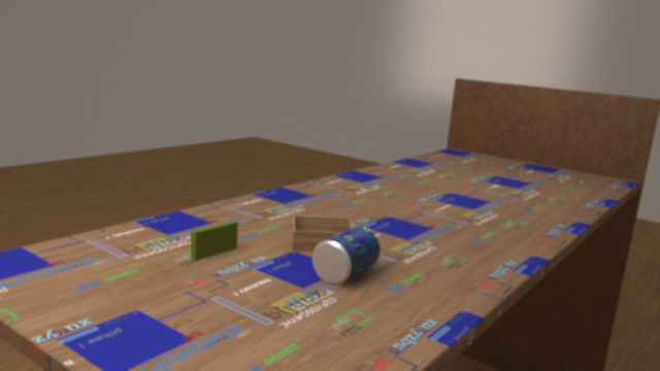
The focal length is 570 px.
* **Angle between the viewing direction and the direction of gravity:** 76°
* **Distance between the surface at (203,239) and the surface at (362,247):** 277 mm
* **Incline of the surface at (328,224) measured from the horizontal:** 90°
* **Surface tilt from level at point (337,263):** 90°
